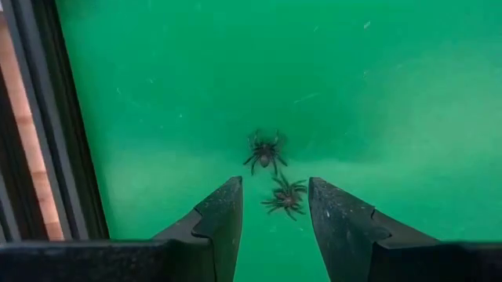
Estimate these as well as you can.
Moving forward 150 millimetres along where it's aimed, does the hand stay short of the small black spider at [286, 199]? No
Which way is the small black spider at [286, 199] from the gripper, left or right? right
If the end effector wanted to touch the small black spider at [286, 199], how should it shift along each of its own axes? Right 14 millimetres, down 45 millimetres, forward 62 millimetres
